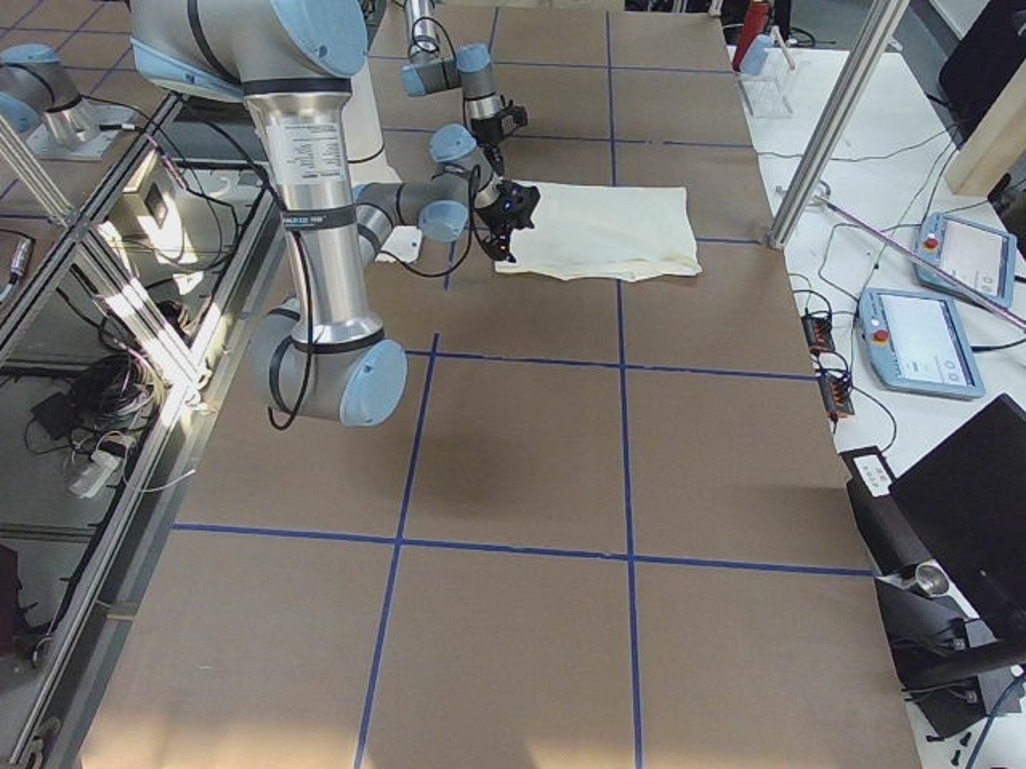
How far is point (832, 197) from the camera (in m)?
1.694
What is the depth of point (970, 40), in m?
3.382
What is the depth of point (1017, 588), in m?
0.832
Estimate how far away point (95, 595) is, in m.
1.684
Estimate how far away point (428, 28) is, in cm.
149.8
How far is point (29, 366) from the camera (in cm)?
209.4
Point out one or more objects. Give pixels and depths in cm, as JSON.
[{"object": "black laptop monitor", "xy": [964, 502], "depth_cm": 87.0}, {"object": "pink reach grabber stick", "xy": [823, 199], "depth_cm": 168.0}, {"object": "blue plastic cup", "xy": [754, 55], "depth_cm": 194.8}, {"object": "red cylindrical bottle", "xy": [752, 26], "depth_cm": 198.6}, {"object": "aluminium frame post", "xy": [876, 31], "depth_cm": 102.1}]
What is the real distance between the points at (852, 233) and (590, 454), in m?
1.081
